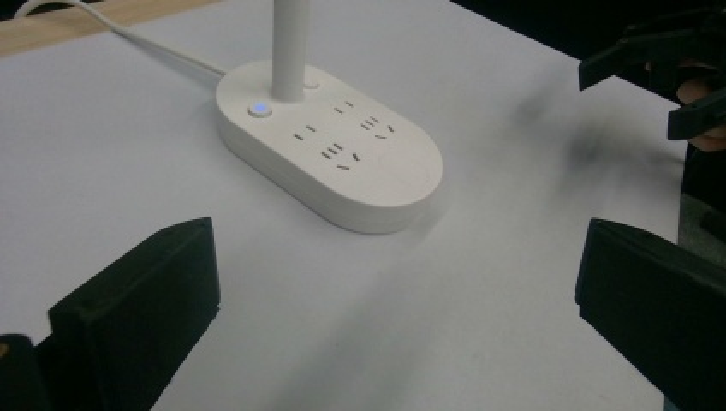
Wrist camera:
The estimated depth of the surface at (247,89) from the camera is 270mm.
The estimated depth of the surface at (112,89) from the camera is 287mm.
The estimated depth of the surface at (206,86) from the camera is 312mm.
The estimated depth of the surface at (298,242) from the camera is 231mm.
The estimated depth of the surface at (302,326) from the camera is 198mm.
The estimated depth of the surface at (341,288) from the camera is 217mm.
